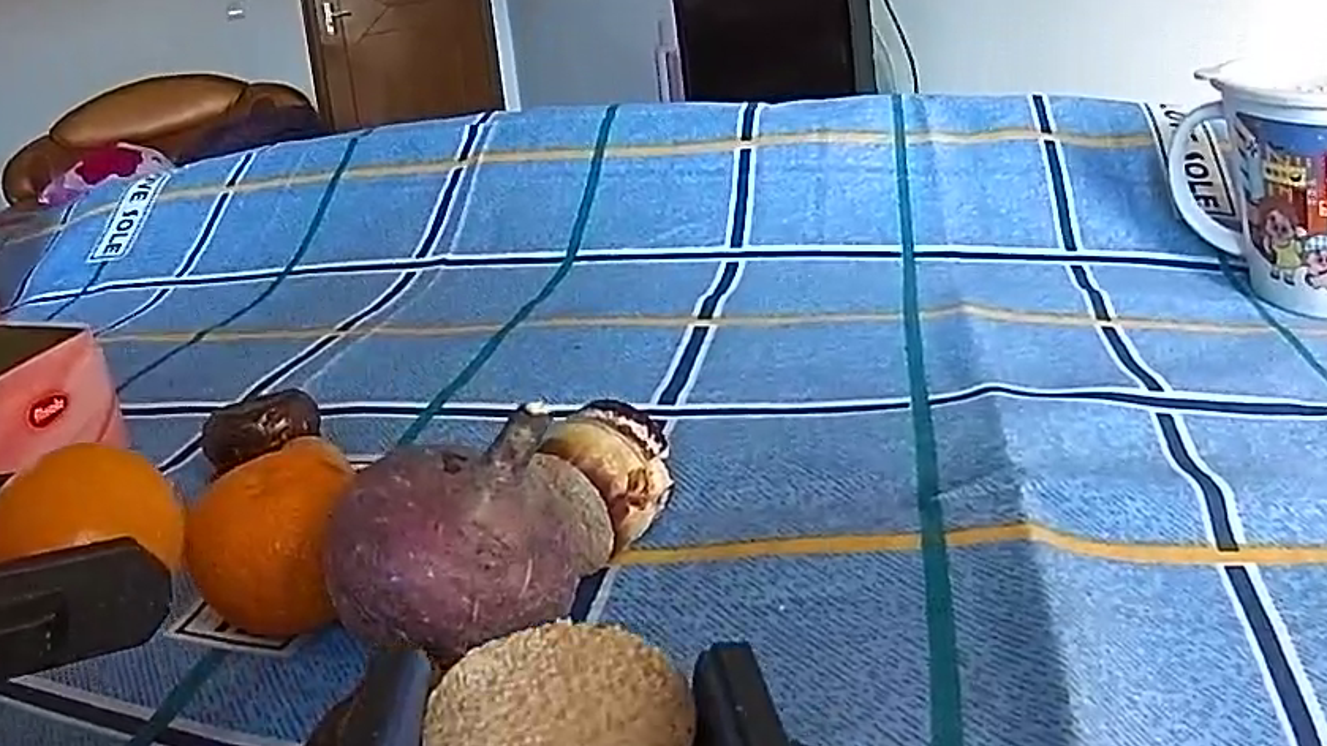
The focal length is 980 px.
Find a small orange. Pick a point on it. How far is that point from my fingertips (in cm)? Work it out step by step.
Where the fingertips would meet: pixel (562, 687), depth ≈ 12.9 cm
Small orange: pixel (257, 525), depth ≈ 20.4 cm
Forward = object depth - fingertip depth = 20.4 - 12.9 = 7.5 cm
Right of the fingertips ≈ -6.6 cm
Down from the fingertips ≈ -1.3 cm
Straight-line distance = √(forward² + right² + down²) = √(7.5² + (-6.6)² + (-1.3)²) = 10.1 cm
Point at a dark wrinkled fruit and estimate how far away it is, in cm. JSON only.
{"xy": [257, 424], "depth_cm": 27.9}
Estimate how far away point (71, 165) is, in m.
3.47
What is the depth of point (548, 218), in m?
0.48
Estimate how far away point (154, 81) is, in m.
3.69
